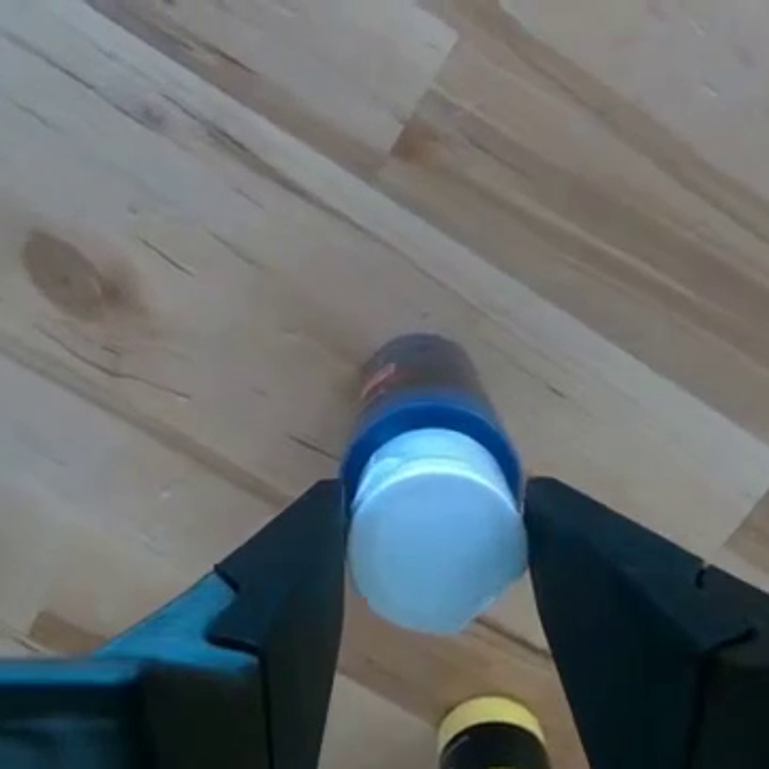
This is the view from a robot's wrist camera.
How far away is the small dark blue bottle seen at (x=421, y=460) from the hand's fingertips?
About 1.1 centimeters from the small dark blue bottle seen at (x=421, y=460).

